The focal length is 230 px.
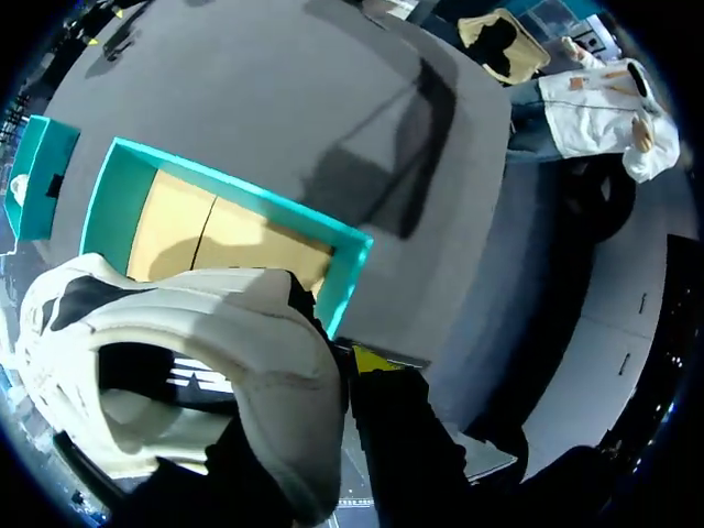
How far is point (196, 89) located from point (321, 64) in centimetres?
25.3

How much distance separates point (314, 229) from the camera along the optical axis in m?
0.280

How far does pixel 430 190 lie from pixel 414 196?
1.50 inches

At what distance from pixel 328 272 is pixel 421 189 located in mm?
222

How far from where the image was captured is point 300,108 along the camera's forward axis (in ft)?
1.097

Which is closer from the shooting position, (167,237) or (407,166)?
(167,237)

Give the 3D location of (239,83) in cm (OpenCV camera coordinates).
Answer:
(-19.6, -33.7, 30.5)

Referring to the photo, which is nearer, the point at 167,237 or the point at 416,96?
the point at 167,237

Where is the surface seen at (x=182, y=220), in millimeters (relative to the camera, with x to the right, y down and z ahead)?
(-265, -70, 310)

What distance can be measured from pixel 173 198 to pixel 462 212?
0.530 meters

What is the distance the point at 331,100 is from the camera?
13.46 inches

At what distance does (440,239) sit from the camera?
0.406 meters

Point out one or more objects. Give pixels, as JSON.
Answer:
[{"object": "white padded sneaker", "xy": [253, 320]}]

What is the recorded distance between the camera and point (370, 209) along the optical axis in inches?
14.76

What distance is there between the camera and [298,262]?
0.358 m

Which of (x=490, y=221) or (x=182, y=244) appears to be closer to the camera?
(x=182, y=244)

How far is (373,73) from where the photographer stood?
34.8 centimetres

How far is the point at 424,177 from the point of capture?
15.27 inches
